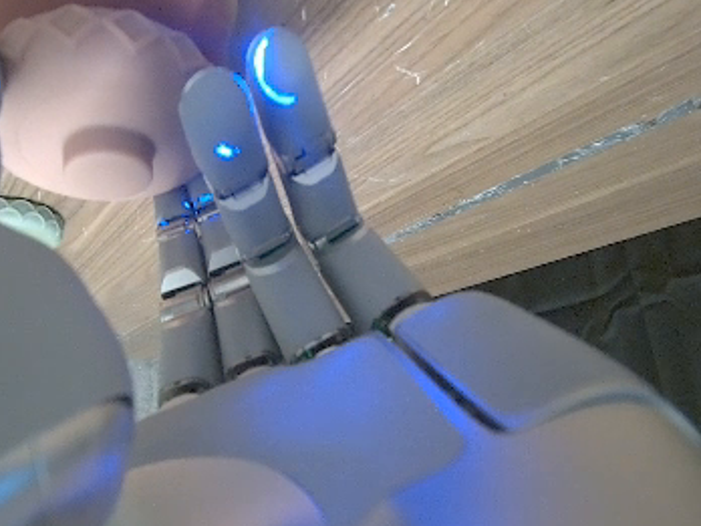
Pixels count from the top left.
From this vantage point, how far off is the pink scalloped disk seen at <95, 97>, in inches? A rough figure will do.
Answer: About 4 in.
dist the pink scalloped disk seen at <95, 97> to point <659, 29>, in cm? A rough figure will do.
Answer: About 25 cm.
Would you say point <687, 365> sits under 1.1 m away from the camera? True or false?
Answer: True.
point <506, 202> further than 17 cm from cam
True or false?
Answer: True.
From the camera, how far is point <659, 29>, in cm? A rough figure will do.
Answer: About 25 cm.
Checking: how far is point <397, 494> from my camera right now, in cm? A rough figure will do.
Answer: About 6 cm.
